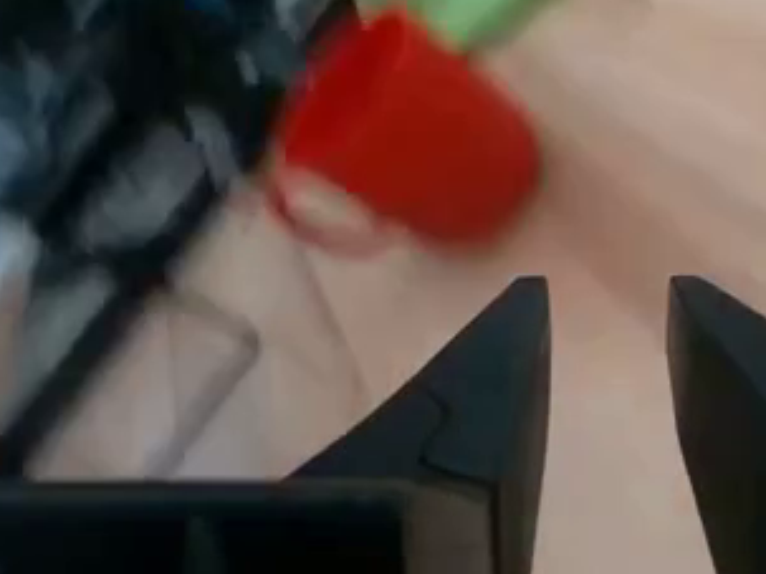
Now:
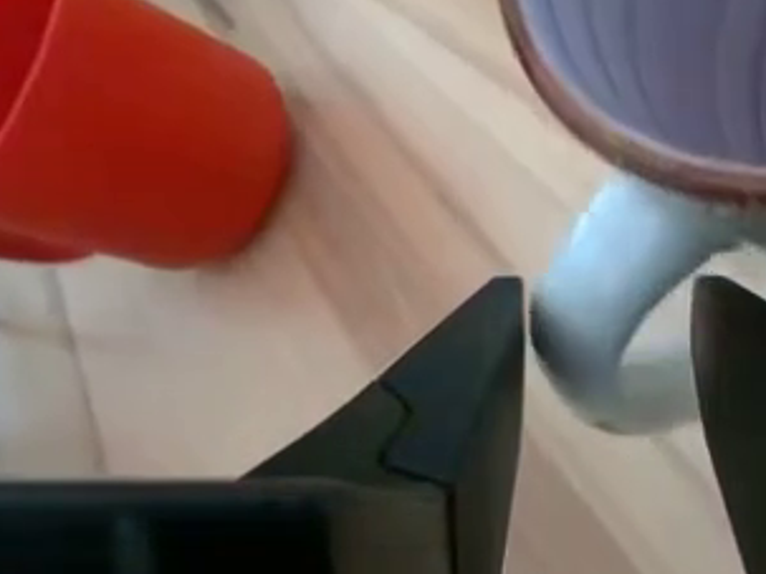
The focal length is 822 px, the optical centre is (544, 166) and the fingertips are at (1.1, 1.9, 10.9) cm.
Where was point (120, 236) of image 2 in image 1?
[422, 216]
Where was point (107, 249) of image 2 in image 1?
[410, 224]
